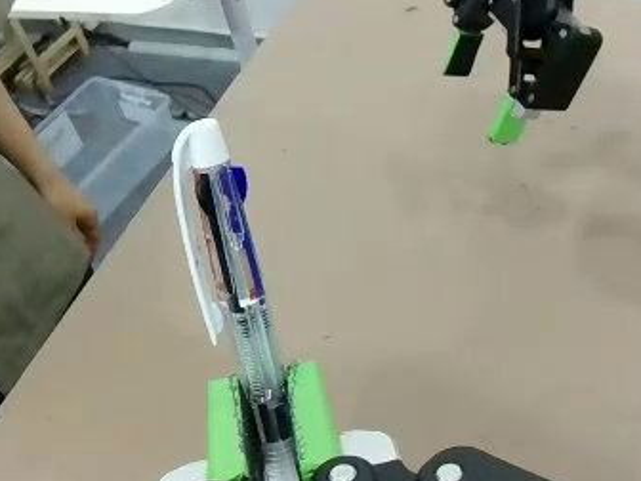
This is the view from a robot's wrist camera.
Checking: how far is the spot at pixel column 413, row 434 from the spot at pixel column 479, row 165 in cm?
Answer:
Around 21.8 cm
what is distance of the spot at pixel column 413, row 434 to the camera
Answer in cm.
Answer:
Around 39.8 cm
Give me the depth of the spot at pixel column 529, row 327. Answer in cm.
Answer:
Around 43.5 cm
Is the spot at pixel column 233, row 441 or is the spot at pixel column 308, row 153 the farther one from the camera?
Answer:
The spot at pixel column 308, row 153
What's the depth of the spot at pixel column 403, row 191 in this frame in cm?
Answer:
Around 50.7 cm
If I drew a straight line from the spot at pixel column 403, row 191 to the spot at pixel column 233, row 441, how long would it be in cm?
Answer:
Around 40.6 cm
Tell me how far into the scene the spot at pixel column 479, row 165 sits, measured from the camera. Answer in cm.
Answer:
Around 51.8 cm
